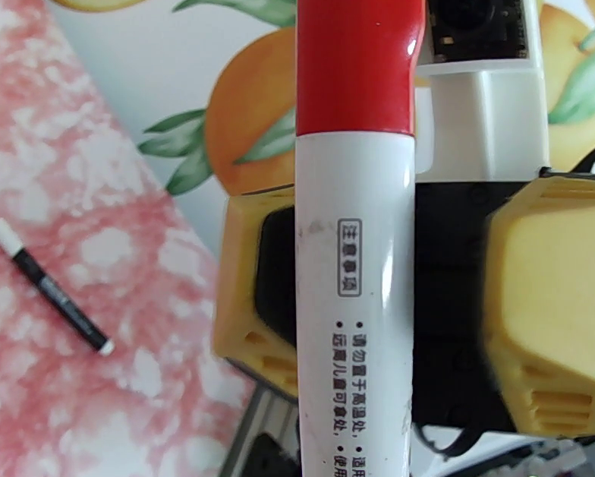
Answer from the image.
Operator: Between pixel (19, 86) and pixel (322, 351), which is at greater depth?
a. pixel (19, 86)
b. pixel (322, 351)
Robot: a
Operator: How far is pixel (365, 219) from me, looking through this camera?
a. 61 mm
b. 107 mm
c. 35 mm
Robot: a
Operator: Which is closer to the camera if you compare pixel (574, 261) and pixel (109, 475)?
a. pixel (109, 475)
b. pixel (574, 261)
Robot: b
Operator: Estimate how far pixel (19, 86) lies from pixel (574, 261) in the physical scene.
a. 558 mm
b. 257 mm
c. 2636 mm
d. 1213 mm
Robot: a
